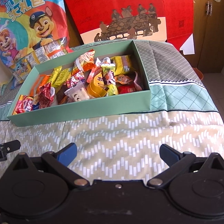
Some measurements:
[request] Farther one, the cartoon-dog snack bag near column 27, row 29 or the yellow-orange pouch near column 97, row 86? Answer in JSON.
[reply] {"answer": "cartoon-dog snack bag"}
[request] Tell me how far into the scene the red gift bag near column 130, row 20 sits, measured from the camera. I need it in cm. Answer in JSON.
[reply] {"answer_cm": 40.6}
[request] Does pixel column 55, row 78 lie farther from the camera than pixel column 82, row 78? Answer in JSON.
[reply] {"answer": true}
[request] what depth is pixel column 74, row 117 at
I need it in cm. Answer in JSON.
[reply] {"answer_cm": 28.3}
[request] How far is pixel column 88, row 69 from where the picture was taken (cm)? Answer in JSON.
[reply] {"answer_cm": 34.1}
[request] the depth at pixel column 131, row 59 (cm)? Answer in JSON.
[reply] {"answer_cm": 37.1}
